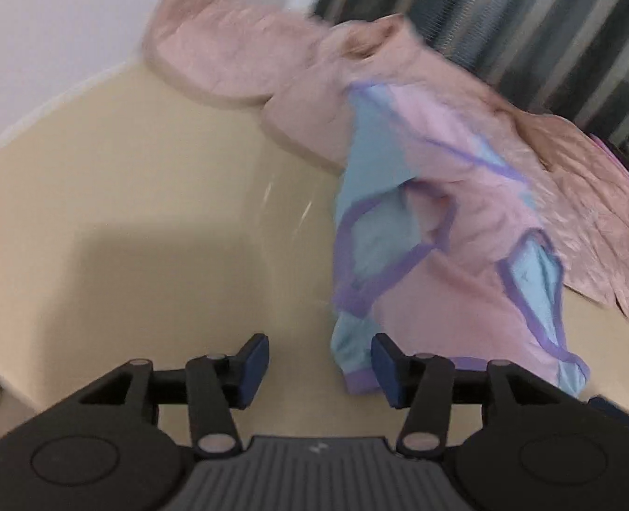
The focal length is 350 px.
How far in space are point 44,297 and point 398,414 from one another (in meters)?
0.21

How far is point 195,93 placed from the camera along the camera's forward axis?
1.056ft

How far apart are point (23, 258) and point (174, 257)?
0.331 ft

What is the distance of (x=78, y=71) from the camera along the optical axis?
0.25 meters

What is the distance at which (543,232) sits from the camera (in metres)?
0.35

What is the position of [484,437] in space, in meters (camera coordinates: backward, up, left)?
(-0.056, -0.036, -0.033)

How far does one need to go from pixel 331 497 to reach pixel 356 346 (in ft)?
0.49

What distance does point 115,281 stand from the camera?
17.5cm

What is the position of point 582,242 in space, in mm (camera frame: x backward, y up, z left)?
(-436, 21, -421)

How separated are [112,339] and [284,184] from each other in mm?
174

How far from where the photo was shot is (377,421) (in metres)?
0.17

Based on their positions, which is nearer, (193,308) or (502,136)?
(193,308)

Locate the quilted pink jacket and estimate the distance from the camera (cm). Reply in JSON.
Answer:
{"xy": [247, 60], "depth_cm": 39.3}

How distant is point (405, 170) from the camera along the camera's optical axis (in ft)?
1.00

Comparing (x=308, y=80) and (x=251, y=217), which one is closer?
(x=251, y=217)

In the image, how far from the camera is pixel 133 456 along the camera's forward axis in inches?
1.99

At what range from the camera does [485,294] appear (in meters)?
0.24

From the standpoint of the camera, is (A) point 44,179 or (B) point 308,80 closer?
(A) point 44,179
